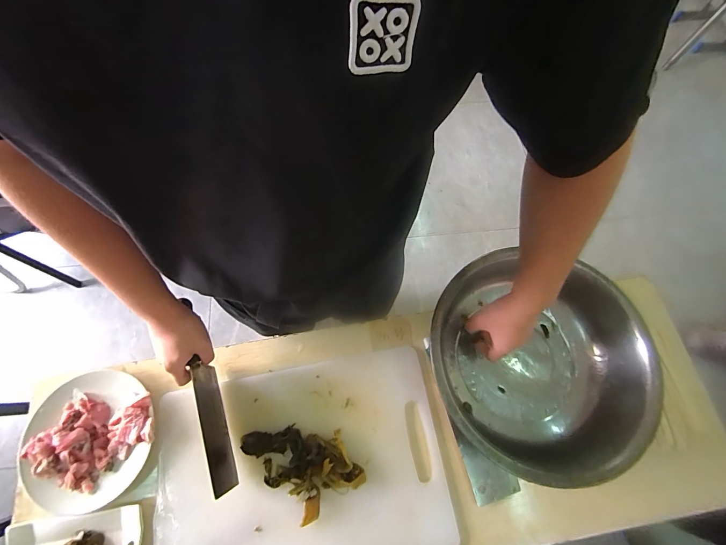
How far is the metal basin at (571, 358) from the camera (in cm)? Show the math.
Opposite edges: (516, 247), (517, 477)
Actual span ≈ 39.0 cm
Apparent span = √((517 − 516)² + (477 − 247)²) = 230 px
Focal length ≈ 320 px
Distance from the camera = focal length × actual span / apparent span = 320 × 39.0 / 230 = 54.3 cm
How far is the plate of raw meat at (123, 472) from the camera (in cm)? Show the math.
Opposite edges: (88, 372), (87, 514)
Actual span ≈ 23.4 cm
Apparent span = √((88 − 87)² + (514 − 372)²) = 142 px
Distance from the camera = focal length × actual span / apparent span = 320 × 23.4 / 142 = 52.7 cm
